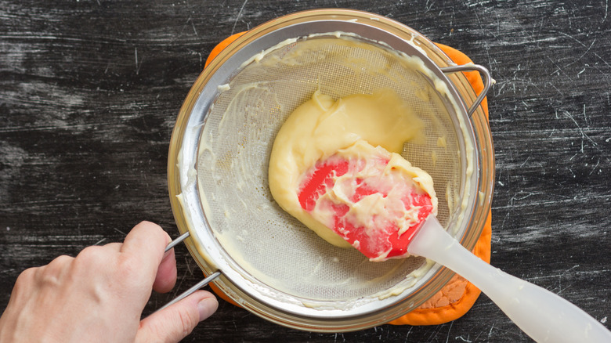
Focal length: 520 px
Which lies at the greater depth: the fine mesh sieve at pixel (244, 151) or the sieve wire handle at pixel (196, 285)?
the fine mesh sieve
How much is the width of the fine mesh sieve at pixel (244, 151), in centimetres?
22.8 centimetres
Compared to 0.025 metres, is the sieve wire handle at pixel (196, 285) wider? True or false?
true
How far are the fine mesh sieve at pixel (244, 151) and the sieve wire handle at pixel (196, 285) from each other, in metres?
0.113 metres
